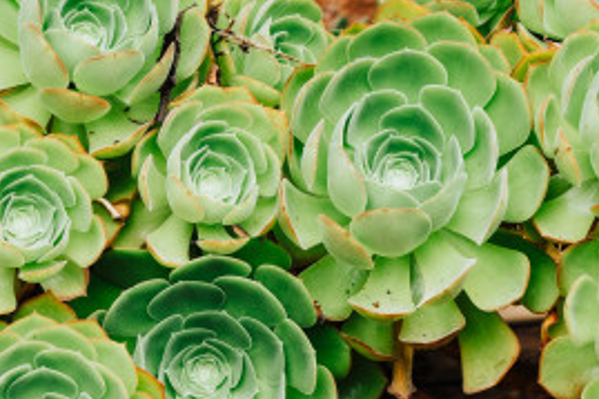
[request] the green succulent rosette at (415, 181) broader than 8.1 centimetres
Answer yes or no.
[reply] yes
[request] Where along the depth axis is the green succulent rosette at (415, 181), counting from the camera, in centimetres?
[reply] 107.6 centimetres
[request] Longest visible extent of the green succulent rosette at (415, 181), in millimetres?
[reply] 217 millimetres
